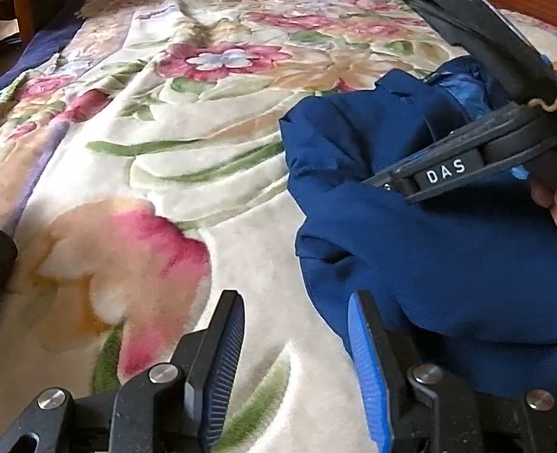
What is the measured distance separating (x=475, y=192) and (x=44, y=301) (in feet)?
0.887

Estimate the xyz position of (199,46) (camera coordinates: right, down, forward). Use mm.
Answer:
(-138, -307, 597)

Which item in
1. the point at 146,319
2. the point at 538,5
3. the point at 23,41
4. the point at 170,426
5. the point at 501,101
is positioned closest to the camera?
the point at 170,426

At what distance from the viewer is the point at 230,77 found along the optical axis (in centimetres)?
47.7

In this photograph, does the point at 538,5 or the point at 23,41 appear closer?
the point at 23,41

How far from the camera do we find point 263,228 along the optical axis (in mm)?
259

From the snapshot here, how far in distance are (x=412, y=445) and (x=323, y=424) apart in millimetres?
104

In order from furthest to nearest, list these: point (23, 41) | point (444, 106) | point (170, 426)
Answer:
point (23, 41) > point (444, 106) > point (170, 426)

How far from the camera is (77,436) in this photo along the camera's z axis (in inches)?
2.57

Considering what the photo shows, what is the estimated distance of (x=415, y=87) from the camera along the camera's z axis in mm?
371

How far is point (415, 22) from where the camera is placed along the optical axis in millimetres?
834

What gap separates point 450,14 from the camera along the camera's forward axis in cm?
13.6

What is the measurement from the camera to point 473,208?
193 millimetres

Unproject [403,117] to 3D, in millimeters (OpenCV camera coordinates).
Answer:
(117, -102, 334)

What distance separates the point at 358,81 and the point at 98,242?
0.377m

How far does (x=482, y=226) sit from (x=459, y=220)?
1.4 cm

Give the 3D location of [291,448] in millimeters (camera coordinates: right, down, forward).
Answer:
(5, 100, 151)

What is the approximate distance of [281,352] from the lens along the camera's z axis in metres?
0.190

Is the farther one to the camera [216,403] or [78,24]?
[78,24]

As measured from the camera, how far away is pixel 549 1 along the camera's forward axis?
0.840 meters

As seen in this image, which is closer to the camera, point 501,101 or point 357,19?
point 501,101

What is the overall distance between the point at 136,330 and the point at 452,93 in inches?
16.54

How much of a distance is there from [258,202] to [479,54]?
0.606 feet
